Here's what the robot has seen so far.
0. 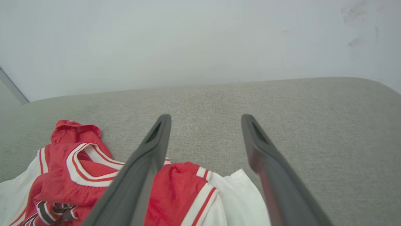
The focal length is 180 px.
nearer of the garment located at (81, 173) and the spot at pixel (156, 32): The garment located at (81, 173).
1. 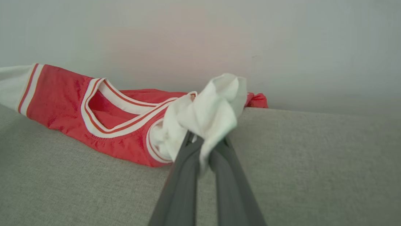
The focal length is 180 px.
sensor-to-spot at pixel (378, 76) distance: 31 cm.
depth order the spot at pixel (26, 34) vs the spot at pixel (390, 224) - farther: The spot at pixel (26, 34).
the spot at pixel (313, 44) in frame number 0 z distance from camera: 52 cm.
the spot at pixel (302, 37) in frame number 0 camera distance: 52 cm.
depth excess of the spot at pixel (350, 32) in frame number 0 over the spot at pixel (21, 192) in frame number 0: 22 cm.
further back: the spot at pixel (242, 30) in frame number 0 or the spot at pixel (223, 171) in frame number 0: The spot at pixel (242, 30) in frame number 0.
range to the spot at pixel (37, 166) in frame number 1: 21 cm.
